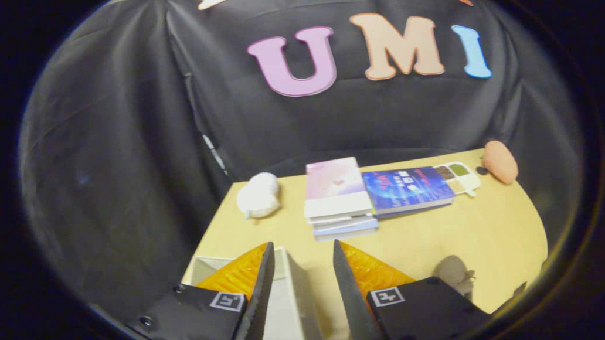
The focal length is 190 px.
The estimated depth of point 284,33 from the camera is 21 inches.
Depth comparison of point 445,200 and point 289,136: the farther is point 289,136.
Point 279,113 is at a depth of 31 inches.
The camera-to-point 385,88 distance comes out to 25 inches.
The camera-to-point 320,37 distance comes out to 21 inches.
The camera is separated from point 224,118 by 31 inches.
